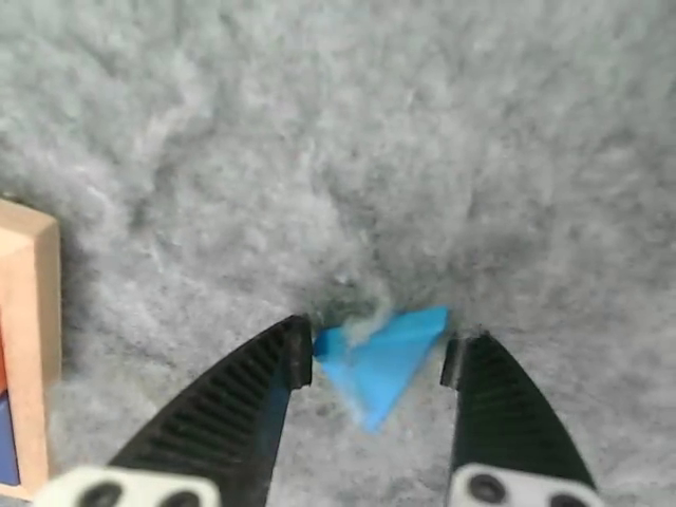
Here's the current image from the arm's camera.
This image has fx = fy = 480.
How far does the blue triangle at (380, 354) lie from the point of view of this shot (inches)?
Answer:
5.1 inches
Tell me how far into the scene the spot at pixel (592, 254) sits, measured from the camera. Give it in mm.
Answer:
111 millimetres
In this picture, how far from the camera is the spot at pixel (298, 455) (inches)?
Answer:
6.7 inches
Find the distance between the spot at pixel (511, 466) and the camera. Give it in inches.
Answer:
3.2 inches
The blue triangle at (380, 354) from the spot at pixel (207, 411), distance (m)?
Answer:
0.053 metres
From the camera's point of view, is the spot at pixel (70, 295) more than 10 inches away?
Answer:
No
